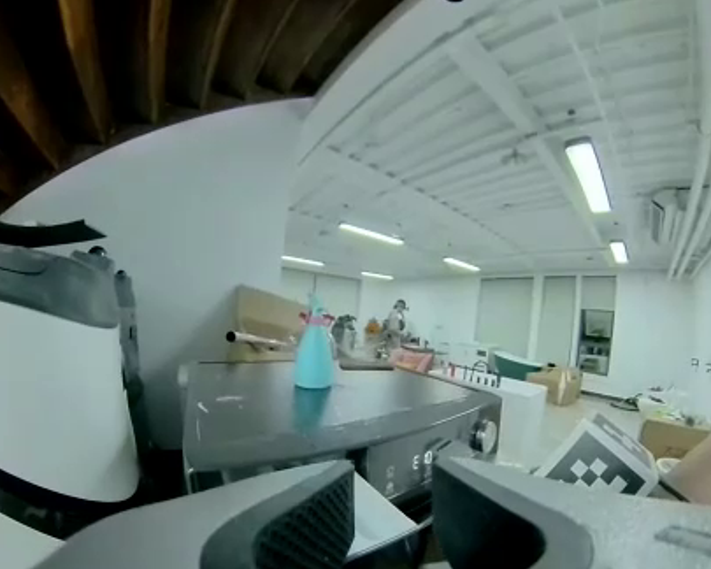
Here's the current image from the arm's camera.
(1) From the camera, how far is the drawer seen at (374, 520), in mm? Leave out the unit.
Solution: 221
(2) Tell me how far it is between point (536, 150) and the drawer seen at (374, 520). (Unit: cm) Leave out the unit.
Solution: 252.8
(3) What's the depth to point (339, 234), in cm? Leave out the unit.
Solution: 491.2
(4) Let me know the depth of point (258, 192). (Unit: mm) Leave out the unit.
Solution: 1778
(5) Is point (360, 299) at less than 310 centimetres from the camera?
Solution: No.
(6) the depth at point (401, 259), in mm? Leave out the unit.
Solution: 5071
